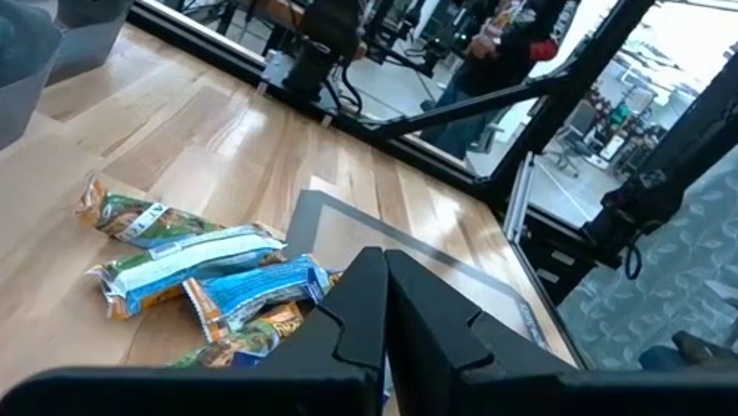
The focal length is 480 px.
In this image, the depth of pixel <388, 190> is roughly 67 cm.
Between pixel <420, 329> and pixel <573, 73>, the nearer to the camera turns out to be pixel <420, 329>.
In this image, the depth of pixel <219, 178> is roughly 46 cm.
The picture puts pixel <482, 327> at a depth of 7 cm.
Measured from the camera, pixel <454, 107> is 78 cm away.
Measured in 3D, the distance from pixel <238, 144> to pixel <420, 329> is 51 cm.
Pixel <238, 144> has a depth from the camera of 54 cm.
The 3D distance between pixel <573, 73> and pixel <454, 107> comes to 19 cm.
